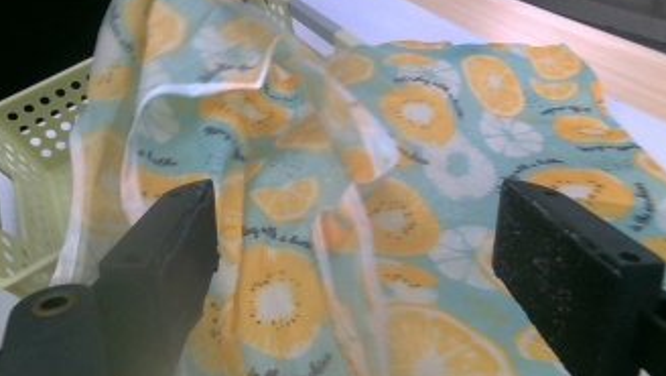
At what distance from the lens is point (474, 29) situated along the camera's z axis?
484mm

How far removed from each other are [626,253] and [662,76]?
1.399ft

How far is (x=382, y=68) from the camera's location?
0.293 m

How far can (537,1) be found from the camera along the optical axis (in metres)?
1.628

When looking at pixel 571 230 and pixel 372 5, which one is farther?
pixel 372 5

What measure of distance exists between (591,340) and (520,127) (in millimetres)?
231

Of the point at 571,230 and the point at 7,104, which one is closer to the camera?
the point at 571,230

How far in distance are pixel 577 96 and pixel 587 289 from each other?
282mm

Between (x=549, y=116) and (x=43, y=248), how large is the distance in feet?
1.223

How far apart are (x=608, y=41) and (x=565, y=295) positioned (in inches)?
18.09

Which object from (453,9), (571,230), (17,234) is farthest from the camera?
(453,9)

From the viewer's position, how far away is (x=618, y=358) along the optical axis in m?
0.068

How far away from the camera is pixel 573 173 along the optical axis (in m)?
0.239

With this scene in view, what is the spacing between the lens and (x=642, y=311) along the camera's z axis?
0.065 metres

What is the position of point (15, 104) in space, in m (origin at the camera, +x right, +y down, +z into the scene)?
(-0.278, -0.073, 0.371)

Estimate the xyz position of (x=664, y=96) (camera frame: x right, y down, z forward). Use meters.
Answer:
(0.281, -0.078, 0.381)

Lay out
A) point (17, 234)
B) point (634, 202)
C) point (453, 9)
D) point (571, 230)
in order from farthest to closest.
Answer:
1. point (453, 9)
2. point (17, 234)
3. point (634, 202)
4. point (571, 230)

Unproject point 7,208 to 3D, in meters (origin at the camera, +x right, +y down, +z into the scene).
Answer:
(-0.243, 0.015, 0.317)

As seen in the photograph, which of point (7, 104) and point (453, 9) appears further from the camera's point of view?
point (453, 9)

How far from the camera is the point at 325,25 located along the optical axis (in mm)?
355

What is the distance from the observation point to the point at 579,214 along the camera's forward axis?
8.0 centimetres

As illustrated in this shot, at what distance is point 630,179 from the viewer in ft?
0.747

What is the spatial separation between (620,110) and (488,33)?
17.2 cm
